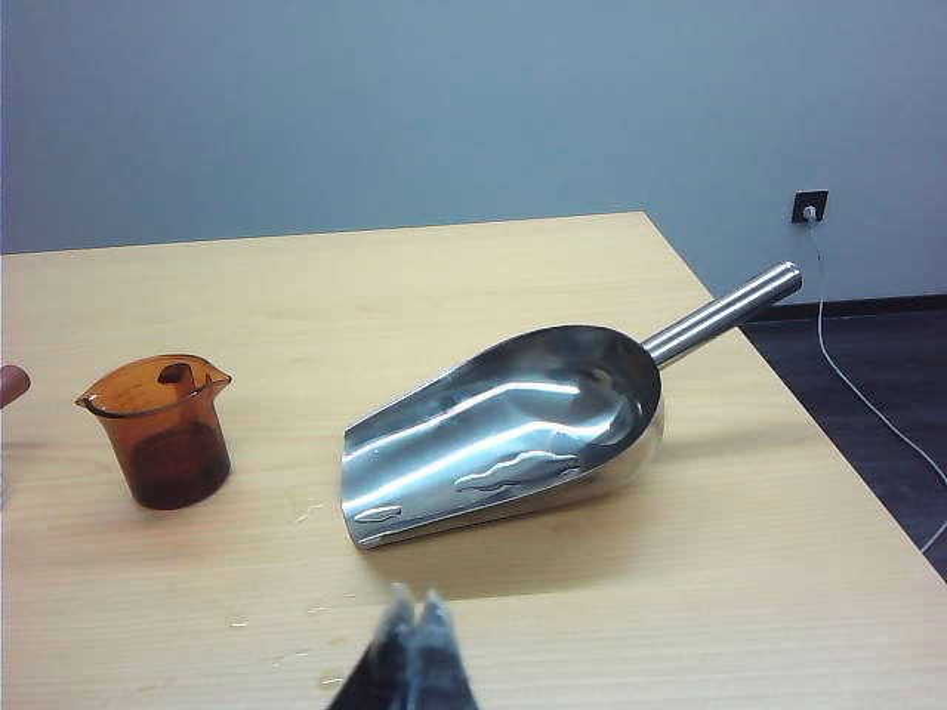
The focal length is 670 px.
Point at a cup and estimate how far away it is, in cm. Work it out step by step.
Location: (157, 429)
Opposite edges: (136, 361), (215, 492)
Apparent size = √((215 - 136)² + (492 - 361)²) = 153 px
Real size ≈ 8.1 cm
Distance = focal length · real size / apparent size = 670 · 8.1 / 153 = 35.5 cm
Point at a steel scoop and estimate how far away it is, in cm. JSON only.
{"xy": [511, 426], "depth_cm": 35.9}
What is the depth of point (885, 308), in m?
2.122
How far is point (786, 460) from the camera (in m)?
0.357
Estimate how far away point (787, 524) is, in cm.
31.7
